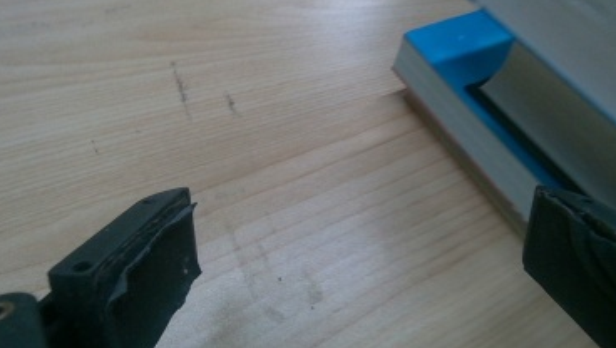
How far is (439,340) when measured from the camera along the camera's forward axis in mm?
131

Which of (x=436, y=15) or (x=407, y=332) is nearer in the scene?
(x=407, y=332)

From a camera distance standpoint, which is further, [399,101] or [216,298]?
[399,101]

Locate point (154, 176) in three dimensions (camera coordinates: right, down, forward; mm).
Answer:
(-66, 1, 159)

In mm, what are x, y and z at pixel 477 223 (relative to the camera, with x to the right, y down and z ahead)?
(75, 22, 157)

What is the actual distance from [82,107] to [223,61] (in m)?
0.072

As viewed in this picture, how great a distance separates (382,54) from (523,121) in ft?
0.315

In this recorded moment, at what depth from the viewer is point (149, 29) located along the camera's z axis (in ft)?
0.681

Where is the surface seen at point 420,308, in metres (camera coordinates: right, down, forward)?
(0.044, 0.052, 0.137)

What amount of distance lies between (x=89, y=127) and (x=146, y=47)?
57 mm

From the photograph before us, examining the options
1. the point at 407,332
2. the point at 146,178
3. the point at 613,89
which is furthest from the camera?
the point at 146,178

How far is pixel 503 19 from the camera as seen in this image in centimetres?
11.6

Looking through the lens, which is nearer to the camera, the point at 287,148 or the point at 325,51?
the point at 287,148

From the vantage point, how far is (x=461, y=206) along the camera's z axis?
16.1 centimetres

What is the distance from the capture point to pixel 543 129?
13.3cm

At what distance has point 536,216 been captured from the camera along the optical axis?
3.41 inches

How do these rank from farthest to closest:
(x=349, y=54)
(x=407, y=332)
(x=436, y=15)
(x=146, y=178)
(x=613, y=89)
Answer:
(x=436, y=15)
(x=349, y=54)
(x=146, y=178)
(x=407, y=332)
(x=613, y=89)

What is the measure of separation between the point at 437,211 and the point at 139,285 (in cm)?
12.7

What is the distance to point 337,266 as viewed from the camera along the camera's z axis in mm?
143

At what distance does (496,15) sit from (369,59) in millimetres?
95

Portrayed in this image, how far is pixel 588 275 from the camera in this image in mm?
72

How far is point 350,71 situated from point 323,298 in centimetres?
12.4

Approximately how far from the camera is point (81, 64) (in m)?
0.190
